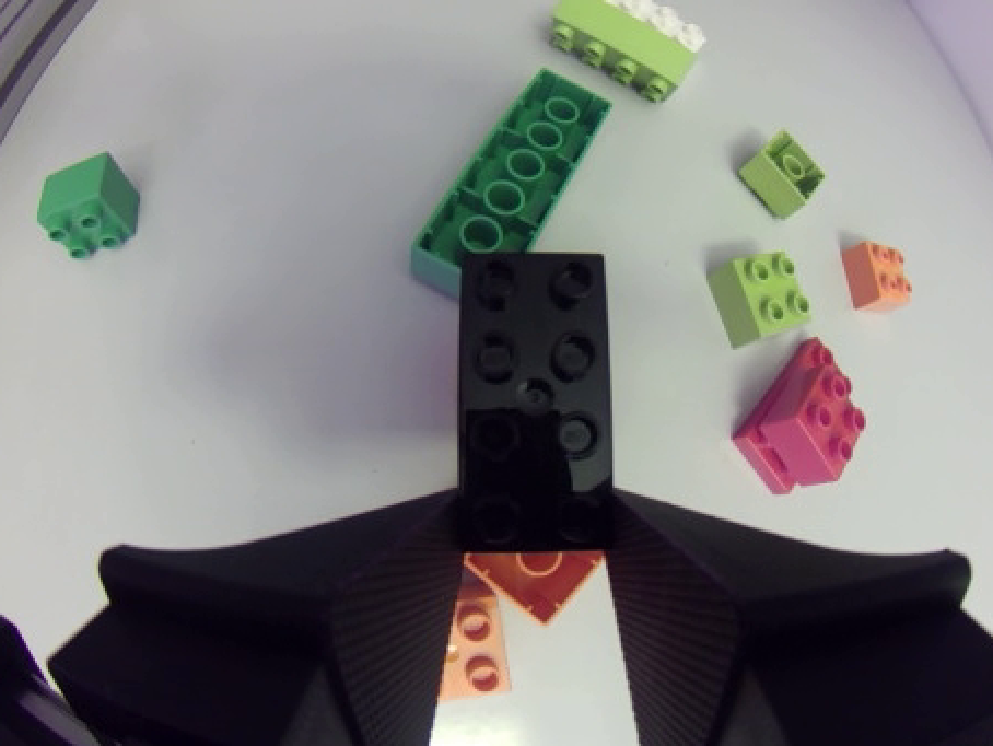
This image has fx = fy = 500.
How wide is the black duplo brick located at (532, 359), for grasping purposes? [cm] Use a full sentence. A grasp on the black duplo brick located at (532, 359) requires a jaw opening of about 3.2 cm.
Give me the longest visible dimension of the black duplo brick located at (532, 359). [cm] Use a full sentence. At its longest, the black duplo brick located at (532, 359) measures roughly 6.5 cm.
